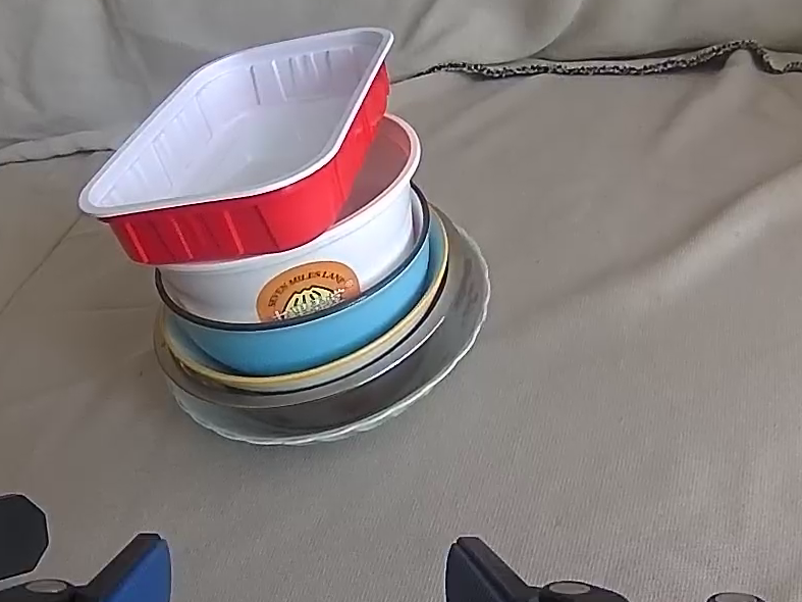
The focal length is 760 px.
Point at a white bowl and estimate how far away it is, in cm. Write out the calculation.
Pixel: (333, 269)
Opposite edges: (206, 319), (411, 180)
Span in the image = √((411 - 206)² + (319 - 180)²) = 248 px
Physical span ≈ 10.9 cm
Distance from the camera = focal length · physical span / span in the image = 760 · 10.9 / 248 = 33.4 cm
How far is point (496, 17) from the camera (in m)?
0.649
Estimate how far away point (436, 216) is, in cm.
38.6
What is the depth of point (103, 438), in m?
0.457
